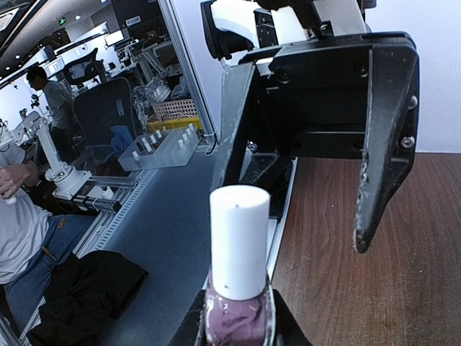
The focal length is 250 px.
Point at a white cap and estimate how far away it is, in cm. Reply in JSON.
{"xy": [239, 207], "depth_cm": 5.5}
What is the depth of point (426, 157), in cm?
53.9
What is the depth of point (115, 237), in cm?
61.1
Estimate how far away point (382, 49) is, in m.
0.078
